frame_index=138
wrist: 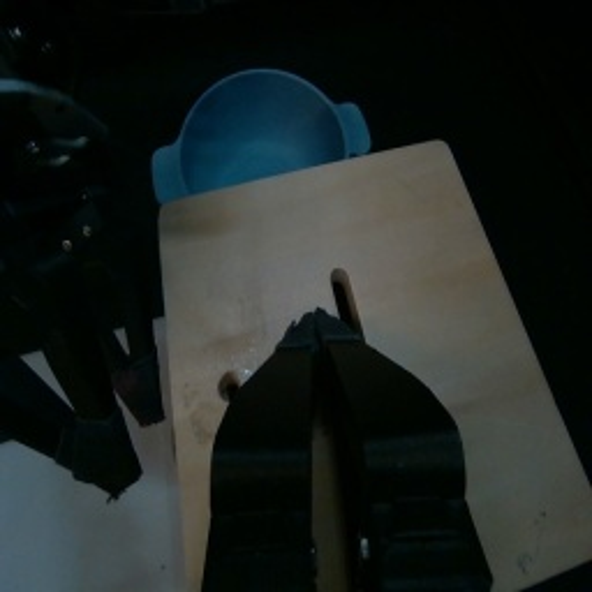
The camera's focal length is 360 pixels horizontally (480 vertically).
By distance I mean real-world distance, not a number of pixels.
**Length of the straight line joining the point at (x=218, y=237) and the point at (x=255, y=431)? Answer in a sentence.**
In the real scene, the point at (x=218, y=237) and the point at (x=255, y=431) are separated by 8.9 cm, point to point.

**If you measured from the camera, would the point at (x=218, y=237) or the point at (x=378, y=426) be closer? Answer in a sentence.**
Checking the point at (x=218, y=237) against the point at (x=378, y=426), the one with less depth is the point at (x=378, y=426).

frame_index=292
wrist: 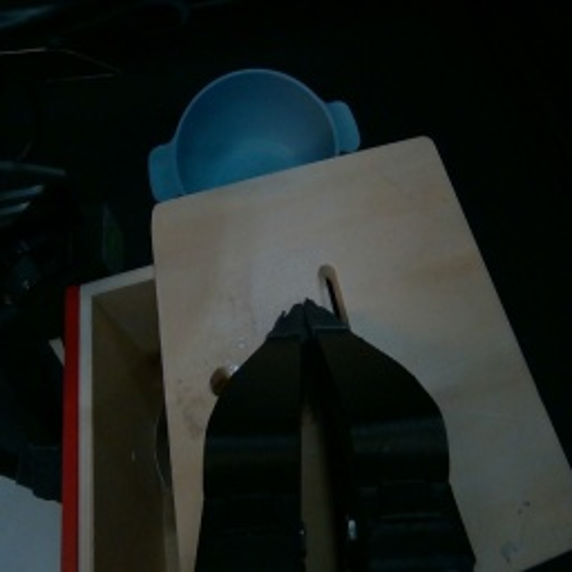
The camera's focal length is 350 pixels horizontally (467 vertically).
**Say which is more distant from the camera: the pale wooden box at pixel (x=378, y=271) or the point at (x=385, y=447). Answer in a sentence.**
Of the two, the pale wooden box at pixel (x=378, y=271) and the point at (x=385, y=447), the farther is the pale wooden box at pixel (x=378, y=271).

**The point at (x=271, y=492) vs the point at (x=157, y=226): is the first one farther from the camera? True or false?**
False.

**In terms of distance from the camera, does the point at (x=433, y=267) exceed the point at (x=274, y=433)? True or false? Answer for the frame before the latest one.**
True.

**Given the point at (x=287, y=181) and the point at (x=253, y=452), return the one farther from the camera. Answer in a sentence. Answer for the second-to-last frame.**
Of the two, the point at (x=287, y=181) and the point at (x=253, y=452), the farther is the point at (x=287, y=181).

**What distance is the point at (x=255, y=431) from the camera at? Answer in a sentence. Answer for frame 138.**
The z-distance from the camera to the point at (x=255, y=431) is 7.7 cm.

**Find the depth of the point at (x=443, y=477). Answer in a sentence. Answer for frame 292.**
The point at (x=443, y=477) is at a depth of 7.2 cm.

